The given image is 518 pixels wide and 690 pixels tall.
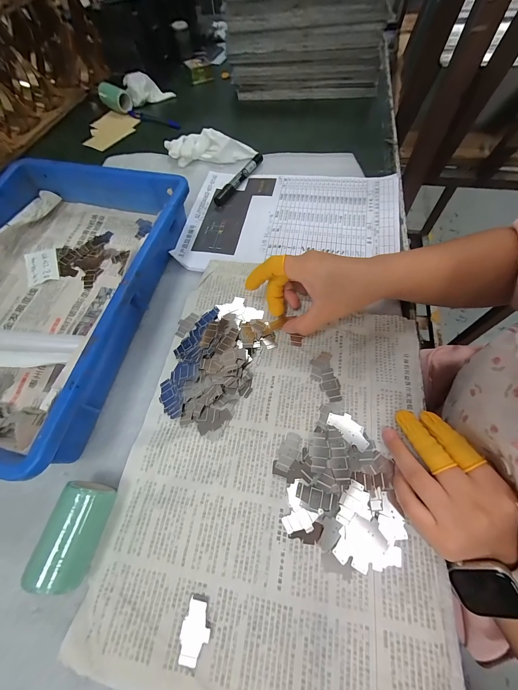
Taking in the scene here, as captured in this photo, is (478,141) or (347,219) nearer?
(347,219)

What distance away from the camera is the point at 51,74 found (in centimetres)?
62.8

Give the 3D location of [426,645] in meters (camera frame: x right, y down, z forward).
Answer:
(0.116, 0.208, 0.181)

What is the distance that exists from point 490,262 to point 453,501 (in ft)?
0.737

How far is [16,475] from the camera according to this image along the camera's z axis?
187 millimetres

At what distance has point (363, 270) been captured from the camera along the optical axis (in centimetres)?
24.2

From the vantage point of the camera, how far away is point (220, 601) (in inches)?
7.88

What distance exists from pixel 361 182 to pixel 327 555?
0.468m

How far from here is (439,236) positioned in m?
1.376

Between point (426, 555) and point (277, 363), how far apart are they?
0.199 meters

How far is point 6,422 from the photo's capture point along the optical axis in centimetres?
25.2

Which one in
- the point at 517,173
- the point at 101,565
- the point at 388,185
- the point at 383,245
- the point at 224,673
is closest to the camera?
the point at 224,673

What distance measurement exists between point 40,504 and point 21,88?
79.7 cm

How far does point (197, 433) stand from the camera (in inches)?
10.05

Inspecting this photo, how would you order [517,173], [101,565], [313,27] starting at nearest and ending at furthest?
[101,565], [313,27], [517,173]

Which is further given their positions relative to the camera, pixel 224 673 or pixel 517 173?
pixel 517 173

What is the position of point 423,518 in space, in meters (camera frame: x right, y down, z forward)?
(0.125, 0.132, 0.200)

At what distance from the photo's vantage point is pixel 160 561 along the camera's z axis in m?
0.211

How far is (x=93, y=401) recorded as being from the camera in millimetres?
241

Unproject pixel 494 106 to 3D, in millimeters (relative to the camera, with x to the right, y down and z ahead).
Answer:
(523, -530, 583)

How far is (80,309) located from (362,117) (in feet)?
2.081

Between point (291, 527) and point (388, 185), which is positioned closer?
point (291, 527)

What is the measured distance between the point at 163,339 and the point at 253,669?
0.284m
